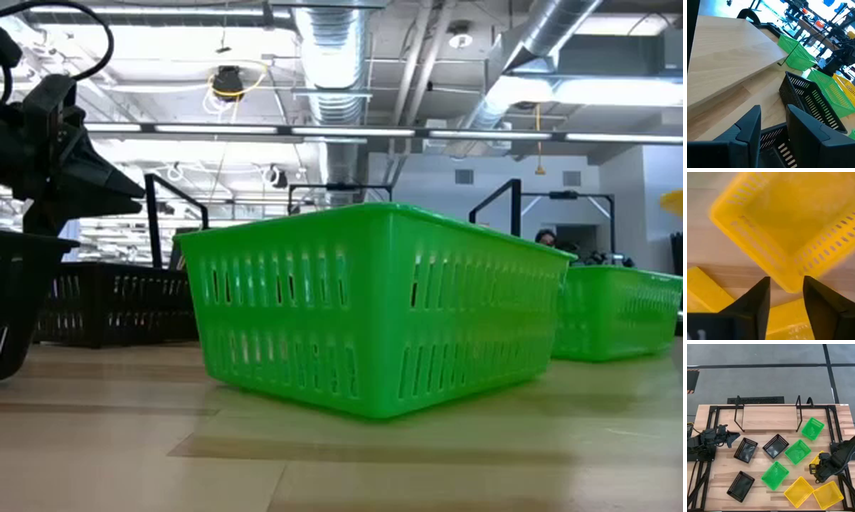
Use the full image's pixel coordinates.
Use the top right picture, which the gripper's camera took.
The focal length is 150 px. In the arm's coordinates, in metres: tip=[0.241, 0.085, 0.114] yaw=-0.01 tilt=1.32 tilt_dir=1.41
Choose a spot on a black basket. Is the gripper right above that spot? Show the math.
Black basket: at (814, 100)
Going straight down, the gripper lands at: (727, 159)
Gap right in the picture ≈ 0.213 m
Gap up in the picture ≈ 0.223 m
Picture right, in the arm's axes = (cos(yaw), sin(yaw)) = (cos(-0.01), sin(-0.01)) = (1.000, -0.010)
Picture up, in the arm's axes = (-sin(yaw), cos(yaw)) = (0.010, 1.000)
Move = gap right · picture right + gap up · picture up = 0.213 · (1.000, -0.010) + 0.223 · (0.010, 1.000) = (0.215, 0.221) m
Target = tip + move = (0.241, 0.085) + (0.215, 0.221) = (0.456, 0.306) m
Distance to move = √(0.215² + 0.221²) = 0.308 m
Lined up (within 0.02 m)? 0.308 ≥ 0.02, so no
